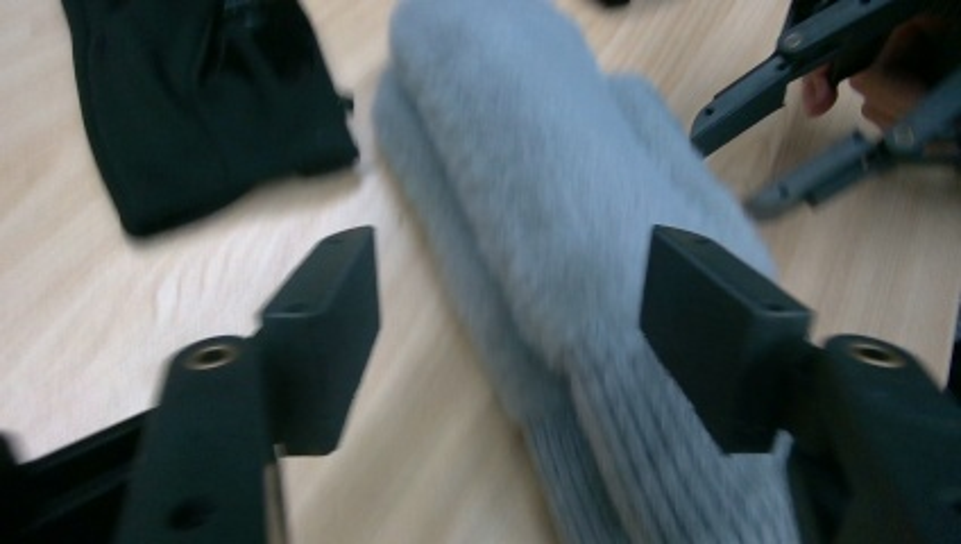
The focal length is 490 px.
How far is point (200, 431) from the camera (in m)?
0.06
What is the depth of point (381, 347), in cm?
18.2
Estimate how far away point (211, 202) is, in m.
0.19
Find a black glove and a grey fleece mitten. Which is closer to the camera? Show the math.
Black glove: pixel (211, 105), depth ≈ 19.8 cm
Grey fleece mitten: pixel (542, 159), depth ≈ 16.7 cm
Compare the depths: 16.7 < 19.8
Answer: grey fleece mitten
